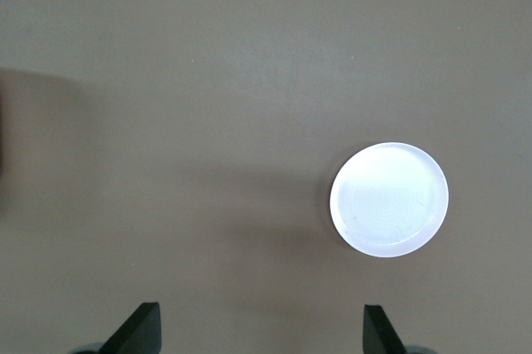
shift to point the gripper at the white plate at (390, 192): right 0.177 meters, then up 0.006 meters
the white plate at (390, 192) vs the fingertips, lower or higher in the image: higher
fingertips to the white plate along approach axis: 0.390 meters
